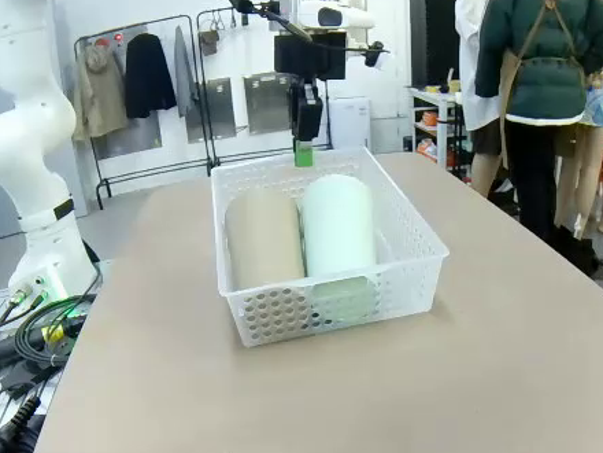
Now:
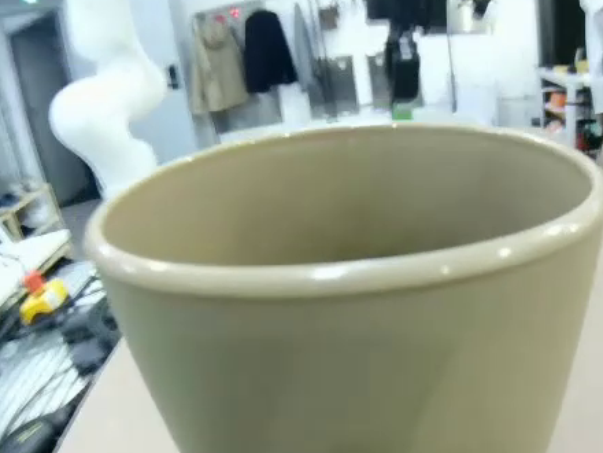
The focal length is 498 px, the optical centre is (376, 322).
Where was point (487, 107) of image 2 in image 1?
[360, 127]
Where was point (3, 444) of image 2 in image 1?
out of view
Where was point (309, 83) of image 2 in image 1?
[187, 106]
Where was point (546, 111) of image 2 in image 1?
[417, 130]
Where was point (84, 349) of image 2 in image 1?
[12, 372]
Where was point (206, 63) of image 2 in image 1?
[88, 88]
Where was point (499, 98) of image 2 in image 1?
[372, 118]
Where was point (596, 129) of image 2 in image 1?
[467, 145]
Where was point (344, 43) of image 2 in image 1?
[222, 66]
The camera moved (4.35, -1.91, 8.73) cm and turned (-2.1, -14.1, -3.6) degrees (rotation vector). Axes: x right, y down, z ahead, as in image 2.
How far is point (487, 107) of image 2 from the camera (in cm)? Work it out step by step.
In image 1: (360, 127)
Lens distortion: too large to triangulate
Estimated depth ≈ 362.6 cm
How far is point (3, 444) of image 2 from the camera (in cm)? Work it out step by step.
In image 1: out of view, so can't triangulate
Estimated depth ≈ 51.8 cm
